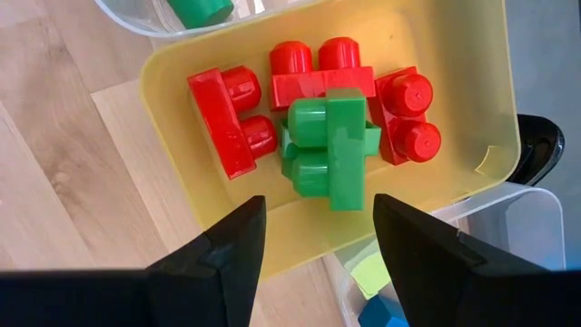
Must the jaws be moved left so they line up with the yellow bin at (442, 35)?

No.

How much more forward travel do the fingers need to be level with the yellow bin? Reply in plain English.

The axial distance from the jaws to the yellow bin is 116 mm.

In the picture from the camera on the wrist, what's the up/down difference between the yellow bin and the gripper's direction line? Reply in plain English.

From the hand camera's perspective, the yellow bin is offset from the gripper centerline by 66 mm up.

